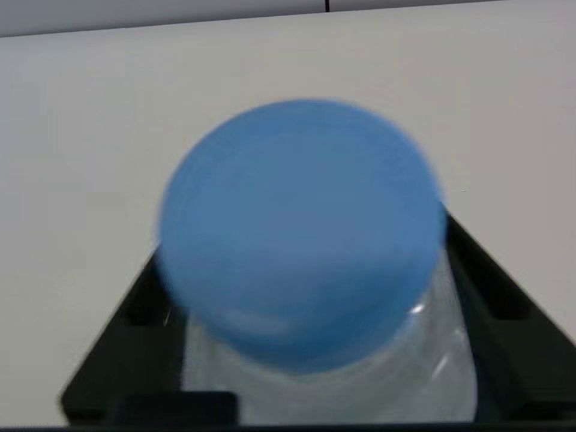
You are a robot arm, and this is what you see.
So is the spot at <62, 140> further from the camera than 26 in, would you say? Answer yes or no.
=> No
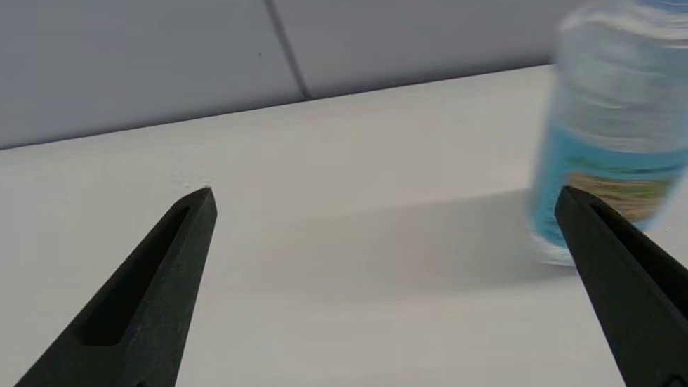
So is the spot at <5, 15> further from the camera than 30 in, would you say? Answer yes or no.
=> No
